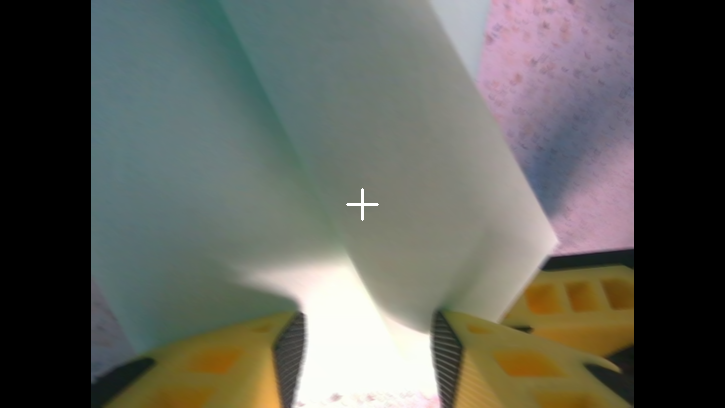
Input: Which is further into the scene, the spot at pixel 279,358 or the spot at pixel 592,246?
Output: The spot at pixel 592,246
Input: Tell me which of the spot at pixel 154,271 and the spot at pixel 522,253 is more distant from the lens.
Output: The spot at pixel 522,253
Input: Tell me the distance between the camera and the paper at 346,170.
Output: About 80mm
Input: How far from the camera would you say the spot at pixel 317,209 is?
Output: About 80mm
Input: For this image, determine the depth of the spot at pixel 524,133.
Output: About 125mm
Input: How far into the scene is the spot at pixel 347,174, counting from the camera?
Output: About 81mm
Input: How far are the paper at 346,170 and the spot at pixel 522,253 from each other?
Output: About 68mm
